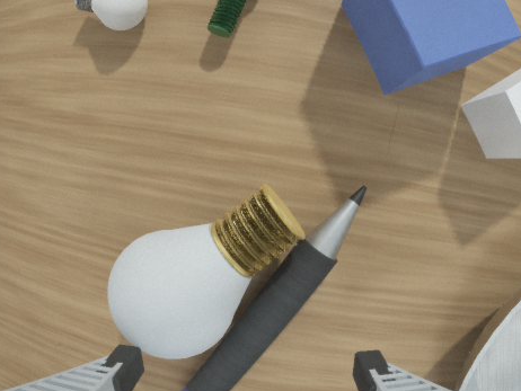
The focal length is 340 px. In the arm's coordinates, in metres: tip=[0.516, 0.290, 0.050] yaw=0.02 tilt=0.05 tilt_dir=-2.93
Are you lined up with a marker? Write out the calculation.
Marker: pixel (268, 312)
Spot straight below the gripper: (253, 332)
Gap right in the picture ~ 0.006 m
Gap up in the picture ~ 0.010 m
Picture right, in the arm's axes = (cos(yaw), sin(yaw)) = (cos(0.02), sin(0.02)) = (1.000, 0.020)
Picture up, in the arm's axes = (-sin(yaw), cos(yaw)) = (-0.020, 1.000)
Move = gap right * picture right + gap up * picture up = 0.006 * (1.000, 0.020) + 0.010 * (-0.020, 1.000) = (0.006, 0.010) m
Goal = tip + move = (0.516, 0.290) + (0.006, 0.010) = (0.522, 0.300) m
Distance to move = sqrt(0.006**2 + 0.010**2) = 0.012 m
Lined up (within 0.02 m)? 0.012 < 0.02, so yes
